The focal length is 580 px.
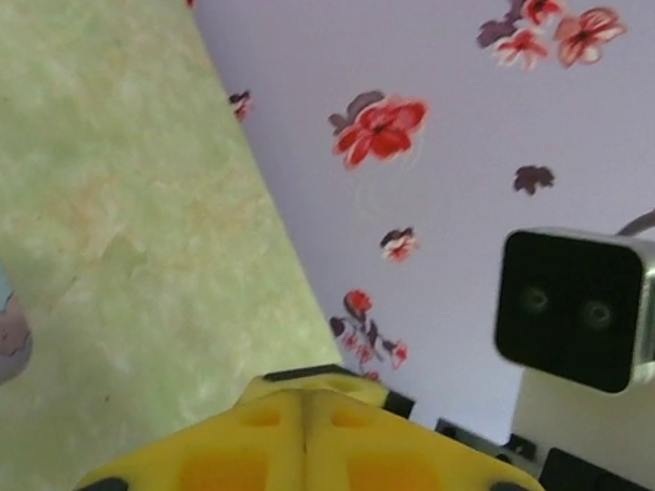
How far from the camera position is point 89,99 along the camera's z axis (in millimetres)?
425

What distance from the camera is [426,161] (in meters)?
0.674

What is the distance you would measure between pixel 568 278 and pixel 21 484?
0.245 m

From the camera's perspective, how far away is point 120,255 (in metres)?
0.384

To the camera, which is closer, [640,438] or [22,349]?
[640,438]

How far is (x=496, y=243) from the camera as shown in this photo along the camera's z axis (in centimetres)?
65.7

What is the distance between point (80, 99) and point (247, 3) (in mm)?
383

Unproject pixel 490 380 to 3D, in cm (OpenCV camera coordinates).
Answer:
(18.1, 15.0, 67.1)

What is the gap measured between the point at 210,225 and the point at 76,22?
0.202 m

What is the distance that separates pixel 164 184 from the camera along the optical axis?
1.545 feet

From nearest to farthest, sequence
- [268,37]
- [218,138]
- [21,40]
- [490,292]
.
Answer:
[21,40] → [218,138] → [490,292] → [268,37]

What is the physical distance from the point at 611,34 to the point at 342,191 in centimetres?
33.6

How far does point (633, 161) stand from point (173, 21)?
519 mm

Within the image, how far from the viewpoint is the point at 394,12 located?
0.671m

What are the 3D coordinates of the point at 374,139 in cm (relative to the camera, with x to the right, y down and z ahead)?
(5.6, -12.7, 69.0)

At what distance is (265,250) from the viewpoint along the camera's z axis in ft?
1.925

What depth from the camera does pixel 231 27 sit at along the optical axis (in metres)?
0.738

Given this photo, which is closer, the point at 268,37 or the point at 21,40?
the point at 21,40

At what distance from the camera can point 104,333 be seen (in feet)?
1.122

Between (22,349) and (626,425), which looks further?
(22,349)

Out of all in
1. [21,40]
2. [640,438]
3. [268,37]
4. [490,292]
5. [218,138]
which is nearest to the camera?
[640,438]

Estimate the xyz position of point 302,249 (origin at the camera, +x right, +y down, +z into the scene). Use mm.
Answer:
(-32, 4, 725)

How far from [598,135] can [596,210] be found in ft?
0.261
